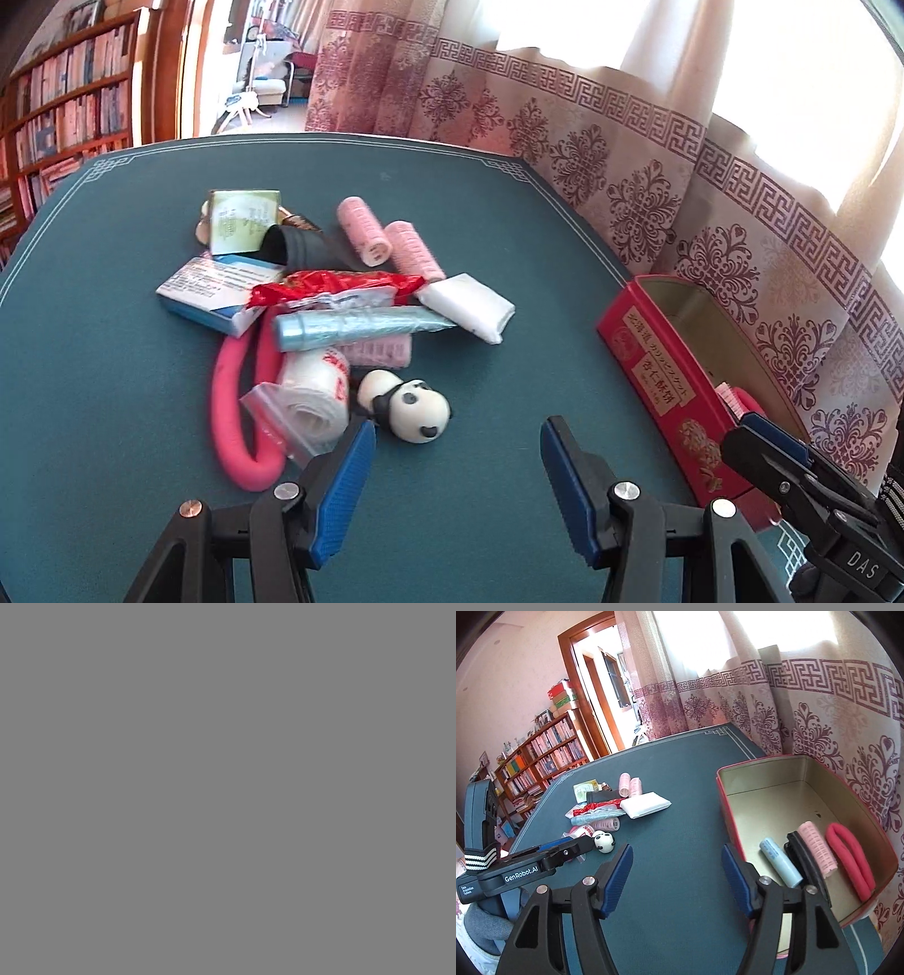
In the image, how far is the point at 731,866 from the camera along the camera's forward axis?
93 mm

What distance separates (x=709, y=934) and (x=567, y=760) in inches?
76.82

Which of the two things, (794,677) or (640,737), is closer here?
(794,677)

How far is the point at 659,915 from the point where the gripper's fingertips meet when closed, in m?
0.101

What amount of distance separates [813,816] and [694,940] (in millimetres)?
228

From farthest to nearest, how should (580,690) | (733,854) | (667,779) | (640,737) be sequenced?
(640,737)
(580,690)
(667,779)
(733,854)

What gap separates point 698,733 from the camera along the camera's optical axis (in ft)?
1.865

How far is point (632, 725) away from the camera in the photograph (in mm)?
3686

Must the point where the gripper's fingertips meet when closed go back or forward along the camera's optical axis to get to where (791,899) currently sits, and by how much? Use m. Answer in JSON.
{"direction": "back", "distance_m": 0.069}

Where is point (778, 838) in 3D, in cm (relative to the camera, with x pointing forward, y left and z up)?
(19.2, -13.2, -4.7)

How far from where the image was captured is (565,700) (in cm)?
117.4

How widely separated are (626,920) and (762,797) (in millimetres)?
265

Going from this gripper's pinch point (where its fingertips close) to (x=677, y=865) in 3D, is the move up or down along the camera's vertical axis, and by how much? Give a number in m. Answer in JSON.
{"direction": "down", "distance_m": 0.046}

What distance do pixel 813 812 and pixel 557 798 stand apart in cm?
69.4

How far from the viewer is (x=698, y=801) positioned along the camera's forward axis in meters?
0.299

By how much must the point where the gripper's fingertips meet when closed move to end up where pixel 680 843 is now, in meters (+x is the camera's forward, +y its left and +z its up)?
(0.111, -0.004, -0.021)

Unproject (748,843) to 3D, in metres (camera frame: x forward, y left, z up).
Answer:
(0.202, -0.092, -0.053)

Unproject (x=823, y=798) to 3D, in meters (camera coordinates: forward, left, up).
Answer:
(0.207, -0.241, 0.006)

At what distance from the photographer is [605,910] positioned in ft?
0.200

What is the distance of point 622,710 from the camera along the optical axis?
3.202 metres

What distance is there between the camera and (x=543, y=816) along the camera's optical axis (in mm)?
436

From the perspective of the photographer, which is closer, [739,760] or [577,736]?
[739,760]

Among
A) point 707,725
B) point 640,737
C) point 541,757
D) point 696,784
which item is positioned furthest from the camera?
point 640,737

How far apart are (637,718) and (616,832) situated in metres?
4.296

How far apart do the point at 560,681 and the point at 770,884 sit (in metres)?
1.935

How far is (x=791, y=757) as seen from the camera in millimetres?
233
